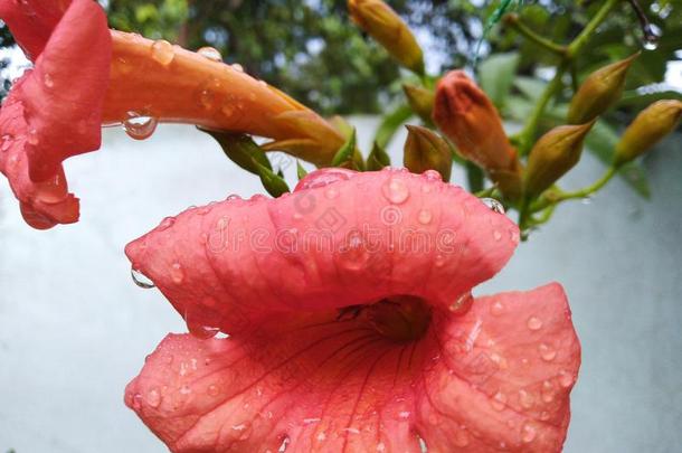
### Kindly provide the distance between the flower center at (399, 318) and the green stem at (575, 195).
A) 11 centimetres B) 6 centimetres
B) 6 centimetres

### What is the distance between the camera and the orange flower tube at (476, 130)?
A) 19 centimetres B) 6 centimetres C) 11 centimetres D) 34 centimetres
A) 19 centimetres

### What distance separates the green stem at (575, 195) from the camera?
A) 22 centimetres B) 13 centimetres C) 39 centimetres D) 7 centimetres
A) 22 centimetres

### I'd like the distance from the camera to the green leaf at (606, 152).
A) 25 centimetres B) 46 centimetres
A) 25 centimetres

### I'd like the distance from the camera to the flower center.
A) 18 centimetres B) 26 centimetres
A) 18 centimetres

### Find the distance between the red flower petal at (324, 248) and the camera.
A) 55 centimetres B) 15 centimetres C) 28 centimetres
B) 15 centimetres

